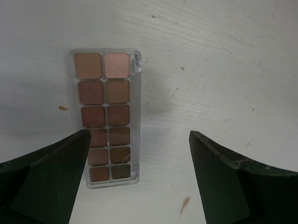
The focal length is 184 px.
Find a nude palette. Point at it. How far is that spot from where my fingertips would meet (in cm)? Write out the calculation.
Where the fingertips would meet: pixel (138, 134), depth ~ 14.9 cm
Nude palette: pixel (104, 119), depth ~ 15.9 cm
Forward = object depth - fingertip depth = 15.9 - 14.9 = 1.0 cm
Right of the fingertips ~ -3.0 cm
Down from the fingertips ~ -1.2 cm
Straight-line distance = sqrt(forward**2 + right**2 + down**2) = sqrt(1.0**2 + (-3.0)**2 + (-1.2)**2) = 3.4 cm
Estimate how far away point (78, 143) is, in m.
0.127
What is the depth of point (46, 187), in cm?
8.7
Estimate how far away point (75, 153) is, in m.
0.121
